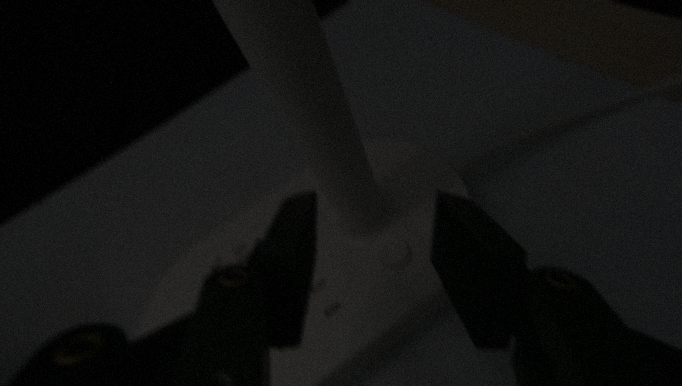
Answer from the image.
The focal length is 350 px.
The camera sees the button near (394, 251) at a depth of 6.2 in.
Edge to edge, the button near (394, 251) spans 0.5 in.
